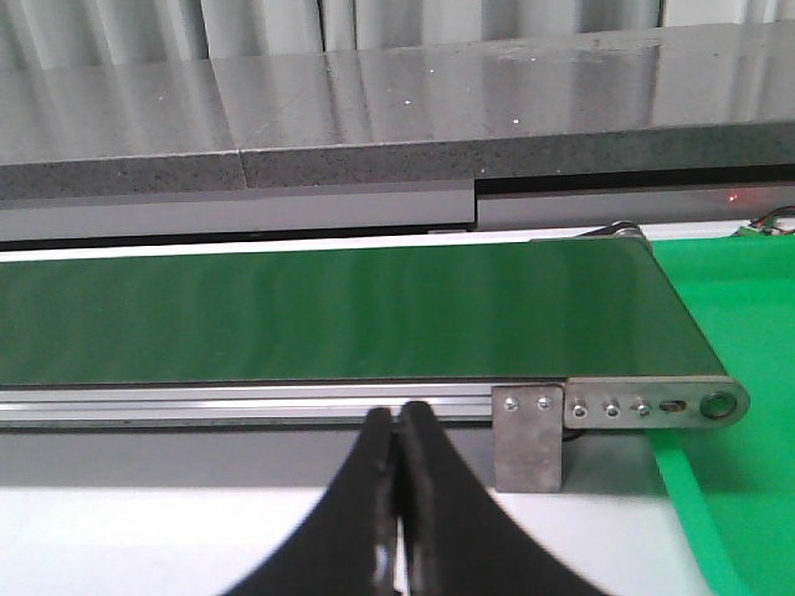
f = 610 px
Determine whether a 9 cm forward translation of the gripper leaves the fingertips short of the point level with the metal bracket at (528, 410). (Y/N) Y
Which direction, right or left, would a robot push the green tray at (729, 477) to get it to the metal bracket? left
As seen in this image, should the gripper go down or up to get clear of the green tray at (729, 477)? up
